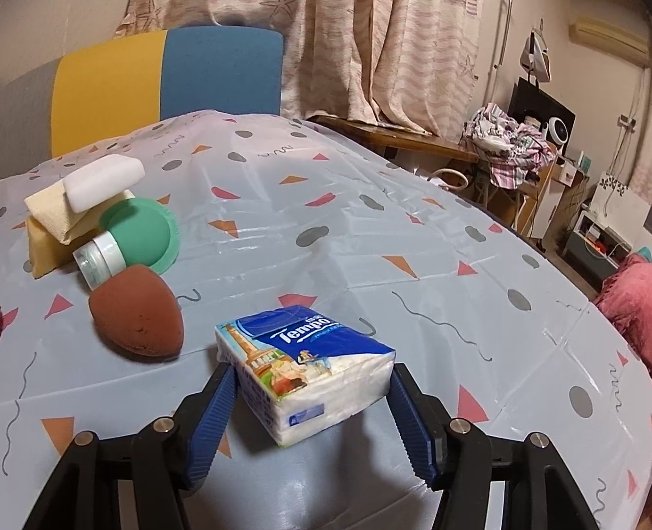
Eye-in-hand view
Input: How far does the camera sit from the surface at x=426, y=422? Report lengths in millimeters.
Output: Approximately 77 millimeters
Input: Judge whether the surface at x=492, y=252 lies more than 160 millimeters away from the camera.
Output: Yes
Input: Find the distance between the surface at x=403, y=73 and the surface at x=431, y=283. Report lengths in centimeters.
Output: Approximately 108.6 centimeters
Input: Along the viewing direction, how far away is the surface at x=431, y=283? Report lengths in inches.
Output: Approximately 9.4 inches
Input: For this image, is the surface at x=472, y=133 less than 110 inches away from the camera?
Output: Yes
